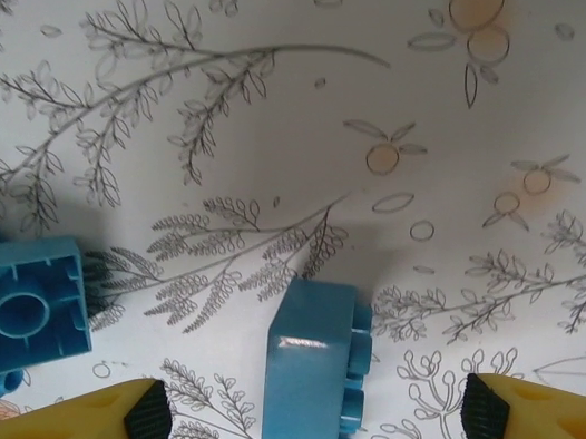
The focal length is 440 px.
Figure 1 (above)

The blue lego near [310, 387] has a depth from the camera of 0.098 m.
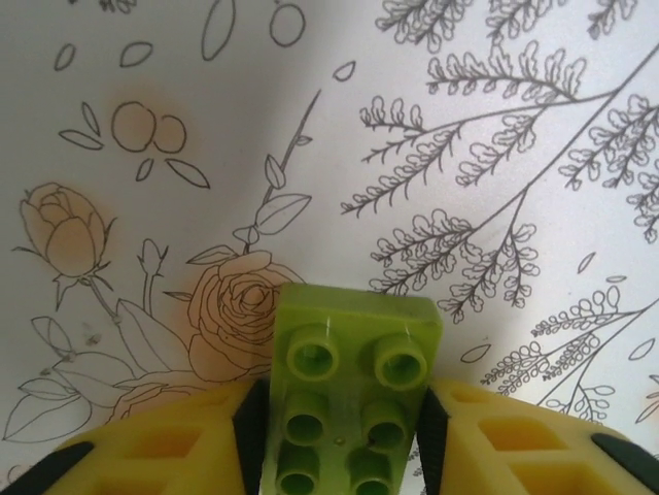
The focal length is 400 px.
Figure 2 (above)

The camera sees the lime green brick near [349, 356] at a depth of 0.078 m.
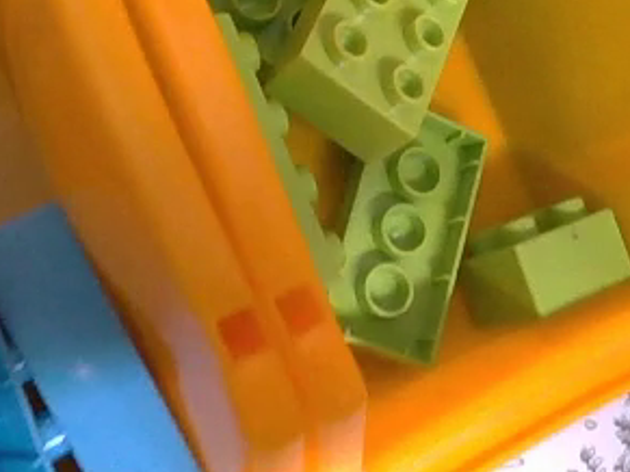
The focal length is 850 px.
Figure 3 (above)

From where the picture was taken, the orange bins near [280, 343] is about 0.128 m away.
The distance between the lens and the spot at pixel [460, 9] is 0.207 m.
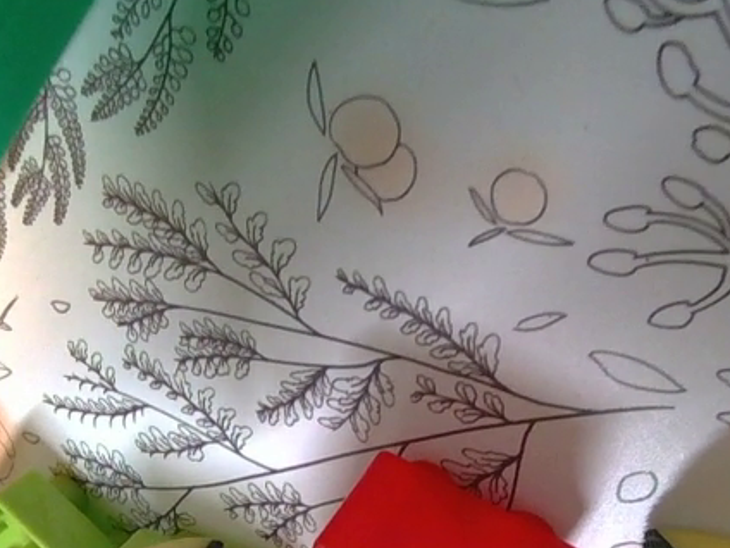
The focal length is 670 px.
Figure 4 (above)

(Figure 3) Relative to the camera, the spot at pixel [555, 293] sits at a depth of 0.200 m.
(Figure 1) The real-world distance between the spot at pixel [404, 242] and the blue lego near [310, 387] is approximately 0.047 m.
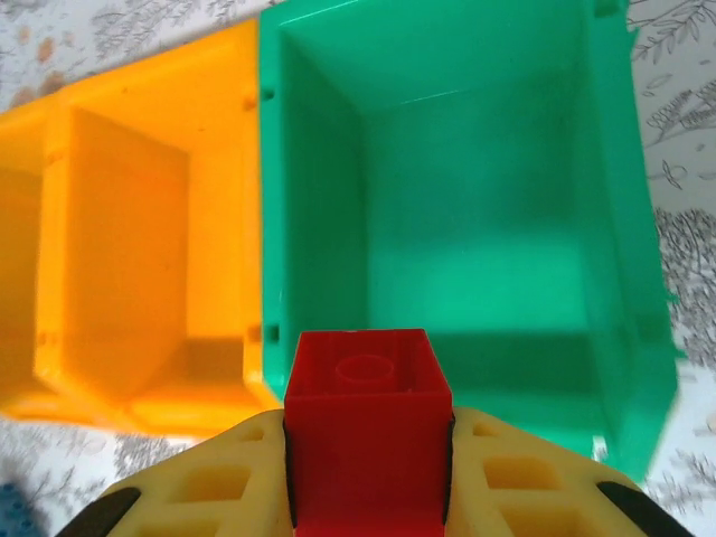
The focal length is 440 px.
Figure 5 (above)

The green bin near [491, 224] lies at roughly 0.201 m from the camera.
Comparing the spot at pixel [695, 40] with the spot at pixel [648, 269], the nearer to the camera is the spot at pixel [648, 269].
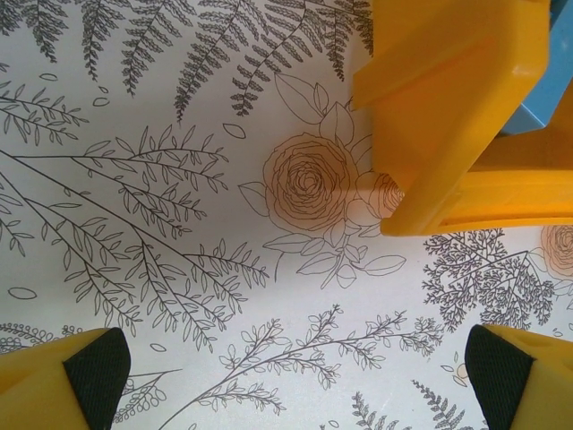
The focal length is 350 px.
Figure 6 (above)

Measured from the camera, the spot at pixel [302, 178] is 0.140 m away.
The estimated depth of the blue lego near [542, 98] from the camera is 0.131 m.
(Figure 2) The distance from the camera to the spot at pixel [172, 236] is 0.078 m.
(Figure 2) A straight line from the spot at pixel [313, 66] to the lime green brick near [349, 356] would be 0.053 m long.
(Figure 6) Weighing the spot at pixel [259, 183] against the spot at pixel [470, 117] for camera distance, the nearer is the spot at pixel [470, 117].
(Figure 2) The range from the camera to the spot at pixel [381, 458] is 0.086 m.
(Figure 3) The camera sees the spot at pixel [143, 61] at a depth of 0.130 m.
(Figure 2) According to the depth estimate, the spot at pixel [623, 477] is 0.053 m from the camera.
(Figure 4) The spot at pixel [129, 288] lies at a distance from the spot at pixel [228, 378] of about 0.021 m.
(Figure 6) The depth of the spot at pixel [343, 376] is 0.147 m.
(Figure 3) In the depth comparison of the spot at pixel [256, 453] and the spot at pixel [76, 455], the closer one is the spot at pixel [256, 453].
